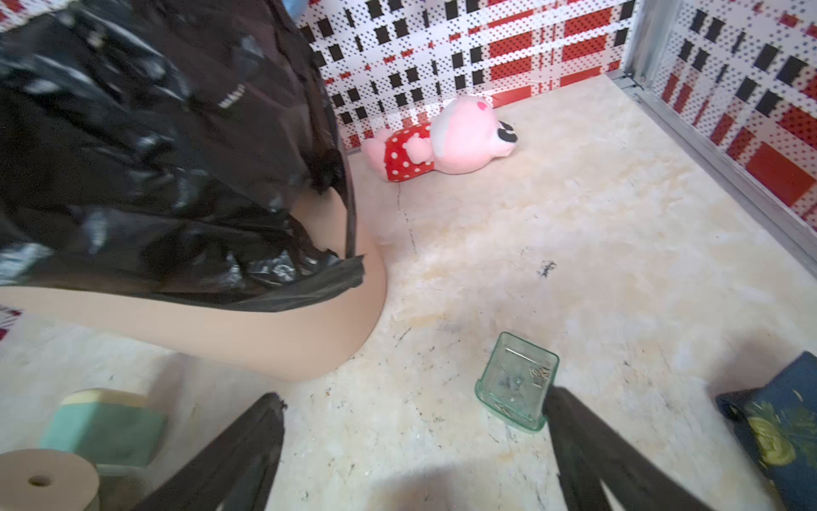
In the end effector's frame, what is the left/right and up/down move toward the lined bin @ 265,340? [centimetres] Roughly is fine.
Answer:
Left by 12 centimetres, down by 8 centimetres
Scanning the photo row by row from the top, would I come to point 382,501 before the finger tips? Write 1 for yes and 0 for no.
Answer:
0
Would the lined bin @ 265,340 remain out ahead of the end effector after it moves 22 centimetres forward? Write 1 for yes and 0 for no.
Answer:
0
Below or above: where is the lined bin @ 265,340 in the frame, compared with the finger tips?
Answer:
Above
